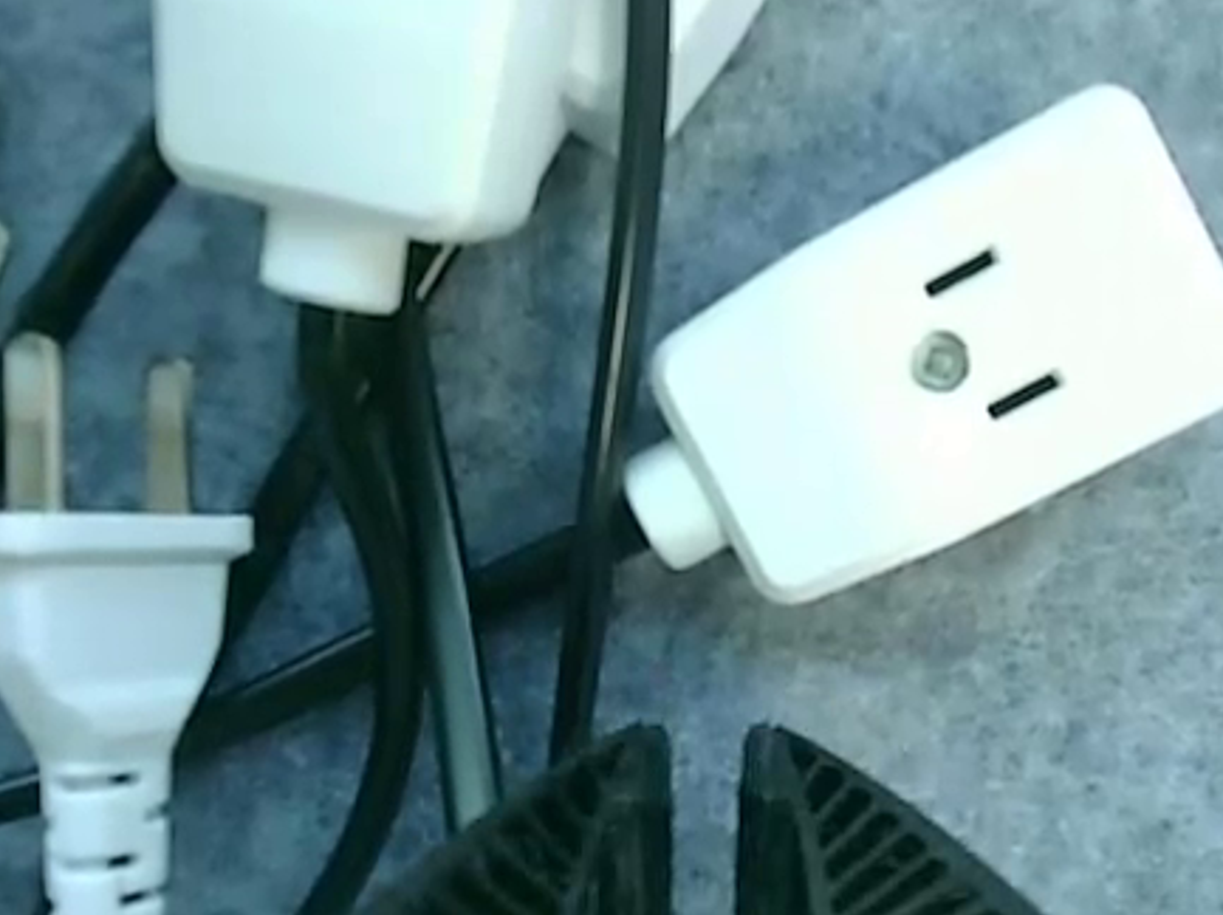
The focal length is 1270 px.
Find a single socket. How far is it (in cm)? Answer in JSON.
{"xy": [970, 374], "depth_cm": 11.3}
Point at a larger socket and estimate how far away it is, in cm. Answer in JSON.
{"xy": [362, 35], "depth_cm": 9.9}
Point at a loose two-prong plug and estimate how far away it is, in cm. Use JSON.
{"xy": [88, 600], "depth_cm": 10.6}
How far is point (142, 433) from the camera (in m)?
0.130
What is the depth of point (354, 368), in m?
0.122
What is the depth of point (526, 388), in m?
0.131
